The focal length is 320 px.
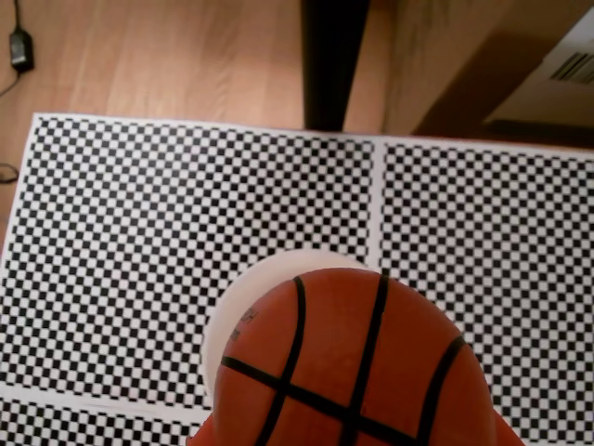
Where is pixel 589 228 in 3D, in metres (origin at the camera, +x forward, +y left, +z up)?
(0.235, -0.217, 0.000)

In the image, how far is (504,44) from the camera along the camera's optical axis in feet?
1.161

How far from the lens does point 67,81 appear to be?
2.398 feet

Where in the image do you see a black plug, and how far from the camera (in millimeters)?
(19, 47), 716 millimeters

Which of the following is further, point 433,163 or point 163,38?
point 163,38

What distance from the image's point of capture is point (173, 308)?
226mm

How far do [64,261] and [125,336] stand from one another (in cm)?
7.0

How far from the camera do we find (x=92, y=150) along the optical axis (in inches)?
9.48

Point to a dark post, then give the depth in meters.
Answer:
(334,55), 0.185 meters

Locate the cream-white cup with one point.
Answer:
(244,298)

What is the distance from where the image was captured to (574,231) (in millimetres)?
235

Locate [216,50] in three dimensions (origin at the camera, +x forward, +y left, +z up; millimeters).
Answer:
(740, 180, 405)

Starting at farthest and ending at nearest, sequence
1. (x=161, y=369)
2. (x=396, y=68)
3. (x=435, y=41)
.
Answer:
(x=396, y=68), (x=435, y=41), (x=161, y=369)

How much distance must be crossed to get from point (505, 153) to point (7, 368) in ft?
1.272

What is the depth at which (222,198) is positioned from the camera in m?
0.235

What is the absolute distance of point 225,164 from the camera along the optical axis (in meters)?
0.237

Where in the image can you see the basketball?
(347, 362)

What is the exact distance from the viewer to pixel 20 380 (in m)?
0.218

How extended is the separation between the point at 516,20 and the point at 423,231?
0.876 feet

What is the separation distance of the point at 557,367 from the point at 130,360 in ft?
0.980

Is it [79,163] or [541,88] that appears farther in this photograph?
[541,88]

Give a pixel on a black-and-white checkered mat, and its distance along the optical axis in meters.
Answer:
(139,214), 0.234 meters
